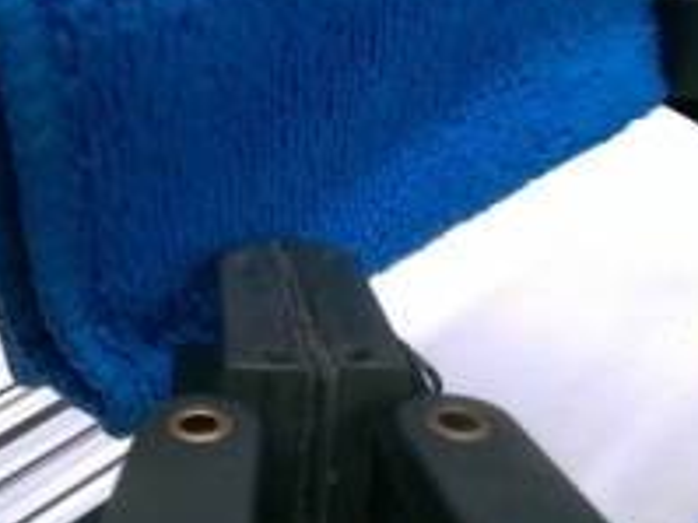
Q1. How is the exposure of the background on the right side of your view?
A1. Very bright, close to washed out.

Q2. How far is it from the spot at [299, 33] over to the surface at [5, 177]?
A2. It comes to 49 millimetres.

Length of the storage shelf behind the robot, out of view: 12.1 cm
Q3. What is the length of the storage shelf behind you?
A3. 12.1 cm

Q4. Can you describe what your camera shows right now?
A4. My dark gripper fingers are closed together at the bottom of the view, up against a fuzzy blue cloth that fills much of the upper part. Behind it is a bright white surface, with some dark stripes at the lower left.

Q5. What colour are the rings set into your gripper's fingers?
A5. Brass or gold-coloured.

